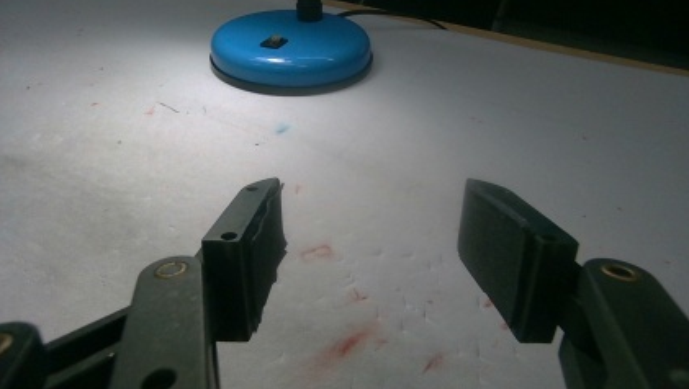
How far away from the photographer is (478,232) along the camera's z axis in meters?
0.091

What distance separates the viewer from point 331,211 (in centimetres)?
18.2

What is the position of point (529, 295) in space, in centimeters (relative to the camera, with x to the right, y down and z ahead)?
(3.8, 2.1, 7.3)

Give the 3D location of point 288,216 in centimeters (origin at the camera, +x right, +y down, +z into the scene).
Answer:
(-2.8, 1.1, 17.9)

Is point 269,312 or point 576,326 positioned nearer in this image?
point 576,326

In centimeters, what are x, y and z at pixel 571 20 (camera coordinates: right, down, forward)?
(84.7, -64.9, 131.7)

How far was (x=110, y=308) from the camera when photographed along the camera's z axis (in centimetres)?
13.7

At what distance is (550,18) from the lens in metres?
1.344

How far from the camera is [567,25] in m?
1.329

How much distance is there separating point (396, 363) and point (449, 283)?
0.141ft

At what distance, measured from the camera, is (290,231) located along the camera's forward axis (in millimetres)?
171

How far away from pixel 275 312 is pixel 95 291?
74mm

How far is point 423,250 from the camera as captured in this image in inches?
6.53

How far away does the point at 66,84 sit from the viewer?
0.271 m

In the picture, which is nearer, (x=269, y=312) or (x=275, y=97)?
(x=269, y=312)

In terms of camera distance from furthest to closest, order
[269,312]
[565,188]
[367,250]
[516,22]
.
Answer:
[516,22]
[565,188]
[367,250]
[269,312]

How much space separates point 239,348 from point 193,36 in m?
0.336

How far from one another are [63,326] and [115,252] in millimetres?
37

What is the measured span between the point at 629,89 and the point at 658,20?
1298 mm

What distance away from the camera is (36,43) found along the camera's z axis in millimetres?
325

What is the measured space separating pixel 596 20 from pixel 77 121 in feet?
5.310

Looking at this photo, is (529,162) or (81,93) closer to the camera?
(529,162)

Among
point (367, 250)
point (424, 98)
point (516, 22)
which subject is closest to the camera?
point (367, 250)
